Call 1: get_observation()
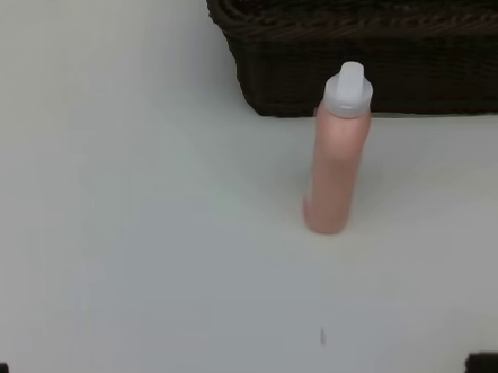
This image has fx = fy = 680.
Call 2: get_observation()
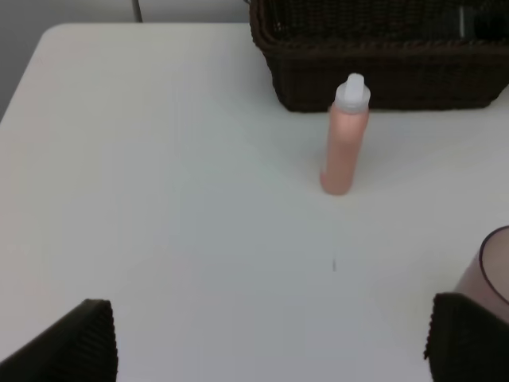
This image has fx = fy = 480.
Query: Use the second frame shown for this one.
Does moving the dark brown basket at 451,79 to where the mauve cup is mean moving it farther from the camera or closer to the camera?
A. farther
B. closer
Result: B
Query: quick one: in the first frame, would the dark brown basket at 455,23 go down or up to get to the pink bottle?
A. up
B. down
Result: B
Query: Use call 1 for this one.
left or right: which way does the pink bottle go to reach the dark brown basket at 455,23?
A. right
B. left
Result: A
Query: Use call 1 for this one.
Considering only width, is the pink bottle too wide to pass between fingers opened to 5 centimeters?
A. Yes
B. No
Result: B
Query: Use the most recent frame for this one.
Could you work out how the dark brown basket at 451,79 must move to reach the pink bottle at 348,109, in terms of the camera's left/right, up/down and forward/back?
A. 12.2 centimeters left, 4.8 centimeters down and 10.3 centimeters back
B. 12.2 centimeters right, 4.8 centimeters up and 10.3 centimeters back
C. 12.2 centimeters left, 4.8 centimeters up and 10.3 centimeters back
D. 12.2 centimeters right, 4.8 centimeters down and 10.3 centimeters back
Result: A
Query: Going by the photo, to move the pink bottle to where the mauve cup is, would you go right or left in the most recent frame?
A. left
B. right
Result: B
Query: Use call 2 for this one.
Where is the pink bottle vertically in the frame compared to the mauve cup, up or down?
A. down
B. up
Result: B
